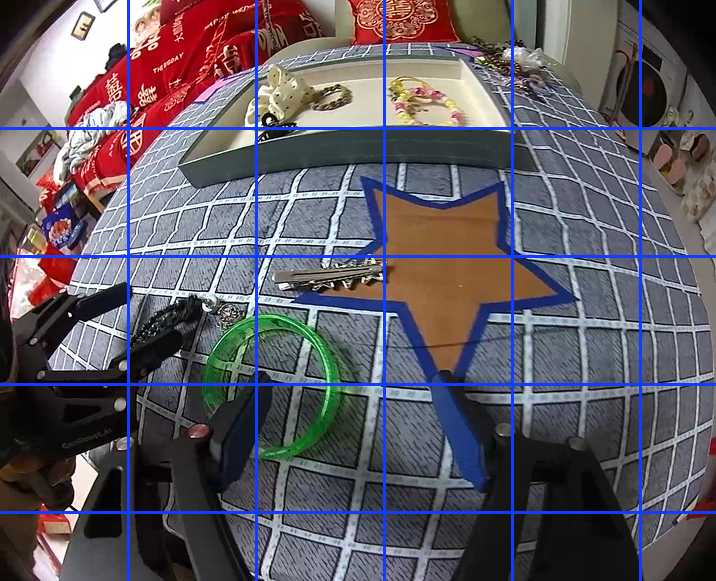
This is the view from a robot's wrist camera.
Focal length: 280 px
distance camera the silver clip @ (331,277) about 15.2 centimeters
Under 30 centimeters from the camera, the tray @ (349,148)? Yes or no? yes
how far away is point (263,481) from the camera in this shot about 11.8 centimeters
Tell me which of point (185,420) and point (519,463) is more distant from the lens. point (185,420)
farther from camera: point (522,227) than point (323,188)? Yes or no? no
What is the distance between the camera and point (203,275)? about 17.9 centimeters
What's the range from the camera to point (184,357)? about 15.5 centimeters
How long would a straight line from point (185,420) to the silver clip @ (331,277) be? about 12.8 centimeters
